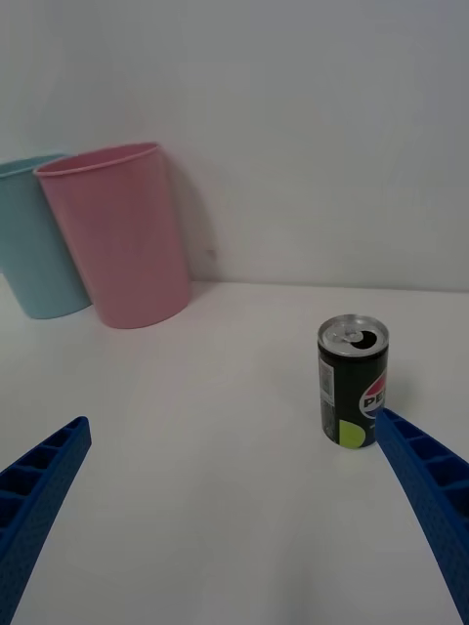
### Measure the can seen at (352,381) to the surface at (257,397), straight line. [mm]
131 mm

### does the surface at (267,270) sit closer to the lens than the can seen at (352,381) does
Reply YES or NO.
NO

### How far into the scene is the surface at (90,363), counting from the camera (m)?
0.487 m

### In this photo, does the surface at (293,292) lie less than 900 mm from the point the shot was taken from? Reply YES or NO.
YES

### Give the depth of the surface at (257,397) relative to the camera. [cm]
39.1 cm

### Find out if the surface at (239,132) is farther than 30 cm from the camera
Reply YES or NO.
YES

